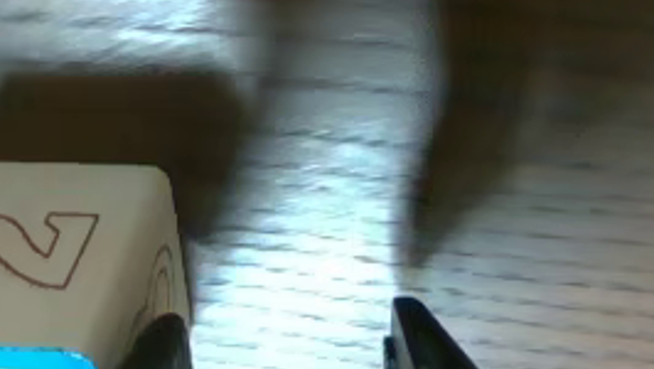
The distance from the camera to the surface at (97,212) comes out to 3.7in.
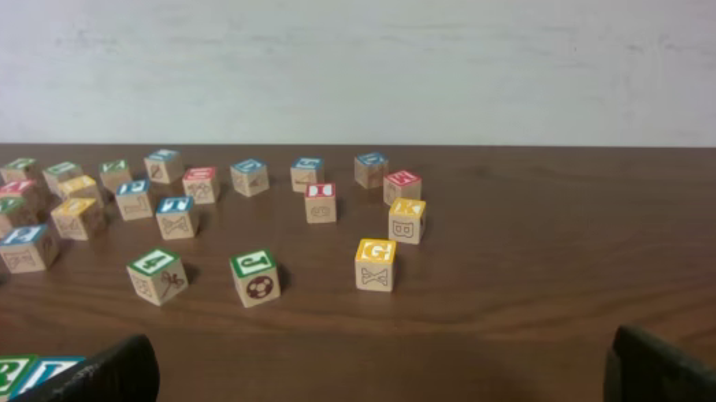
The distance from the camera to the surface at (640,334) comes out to 3.2in.
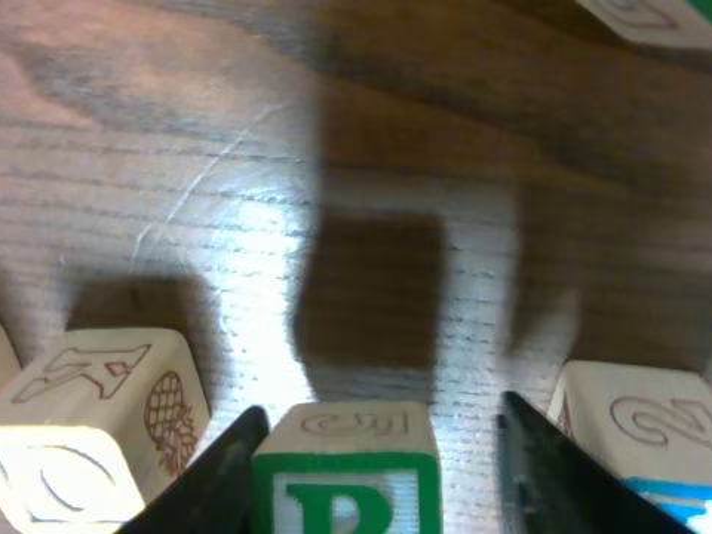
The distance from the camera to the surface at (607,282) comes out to 3.7in.
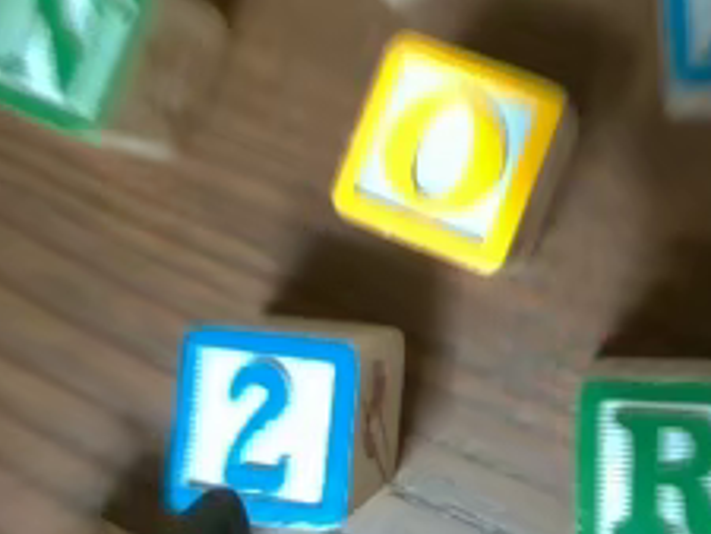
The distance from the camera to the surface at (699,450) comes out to 5.8in.
